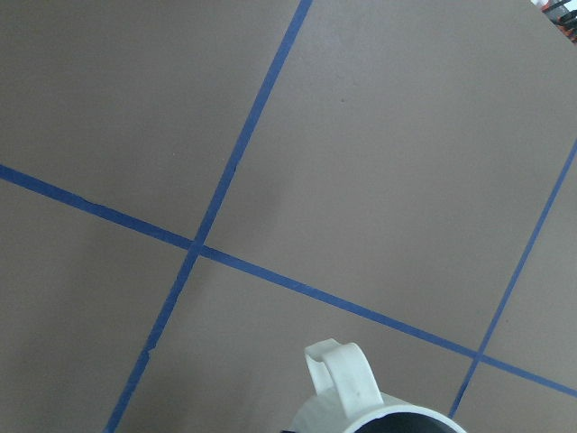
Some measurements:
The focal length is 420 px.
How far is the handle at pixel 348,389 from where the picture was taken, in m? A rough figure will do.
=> 0.22 m
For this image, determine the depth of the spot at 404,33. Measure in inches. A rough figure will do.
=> 17 in
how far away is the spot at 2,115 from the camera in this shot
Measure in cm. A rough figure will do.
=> 31 cm
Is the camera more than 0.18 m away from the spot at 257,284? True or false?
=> True
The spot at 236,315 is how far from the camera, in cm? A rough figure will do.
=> 40 cm
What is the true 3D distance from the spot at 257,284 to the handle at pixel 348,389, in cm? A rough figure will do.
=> 20 cm
